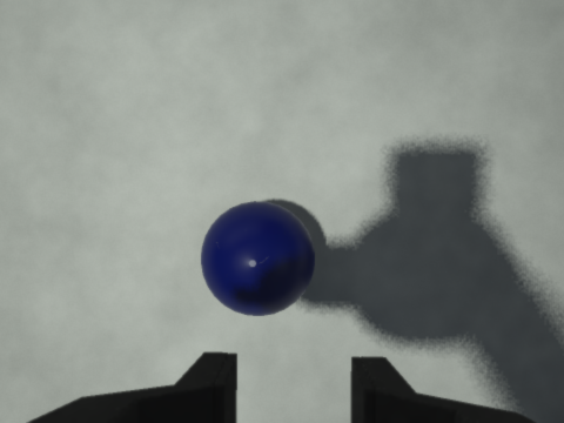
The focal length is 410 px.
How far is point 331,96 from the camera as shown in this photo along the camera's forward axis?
0.276 meters

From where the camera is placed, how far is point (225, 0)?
0.279 m

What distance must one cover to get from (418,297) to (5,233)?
28.4 centimetres

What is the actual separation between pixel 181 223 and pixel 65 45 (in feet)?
0.489

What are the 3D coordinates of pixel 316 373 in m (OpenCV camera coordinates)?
(0.023, 0.107, 0.271)

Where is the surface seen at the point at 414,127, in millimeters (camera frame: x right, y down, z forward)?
(88, -56, 274)

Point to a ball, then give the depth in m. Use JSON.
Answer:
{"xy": [257, 259], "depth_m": 0.207}

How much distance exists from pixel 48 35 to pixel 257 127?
0.160m

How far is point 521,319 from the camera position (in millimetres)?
268

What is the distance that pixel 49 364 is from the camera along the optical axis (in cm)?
27.5

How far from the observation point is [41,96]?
0.921ft

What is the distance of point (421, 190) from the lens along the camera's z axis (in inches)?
10.73

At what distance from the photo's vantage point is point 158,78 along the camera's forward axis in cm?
27.9

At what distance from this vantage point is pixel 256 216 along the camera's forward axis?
0.218 metres

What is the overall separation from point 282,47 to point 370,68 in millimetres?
61
